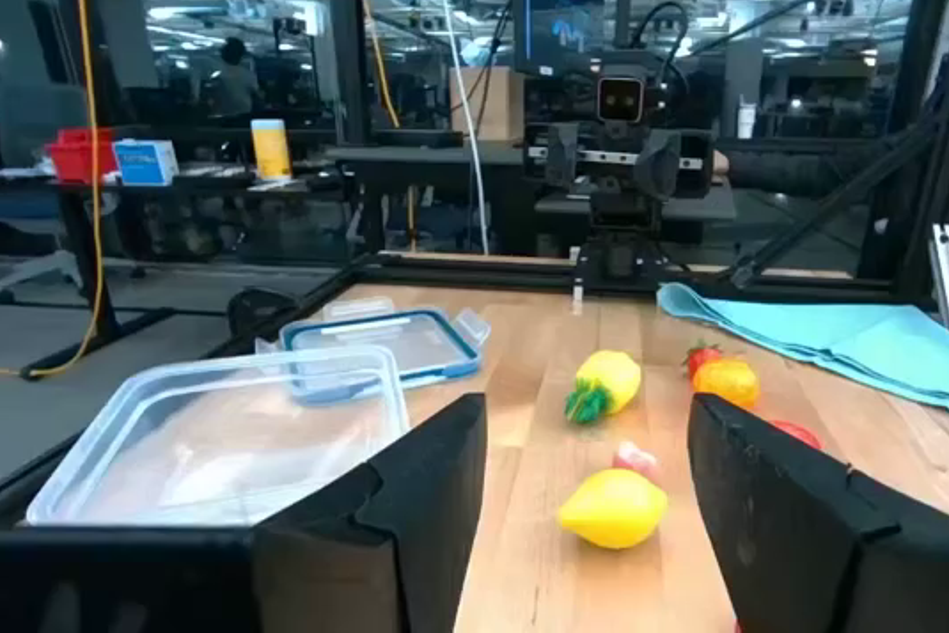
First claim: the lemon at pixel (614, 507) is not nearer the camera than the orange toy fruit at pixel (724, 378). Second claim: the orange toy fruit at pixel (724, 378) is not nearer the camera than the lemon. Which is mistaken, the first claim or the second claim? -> the first claim
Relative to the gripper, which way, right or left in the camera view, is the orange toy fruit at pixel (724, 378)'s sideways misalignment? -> right
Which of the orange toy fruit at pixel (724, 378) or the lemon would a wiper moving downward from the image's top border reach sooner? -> the orange toy fruit
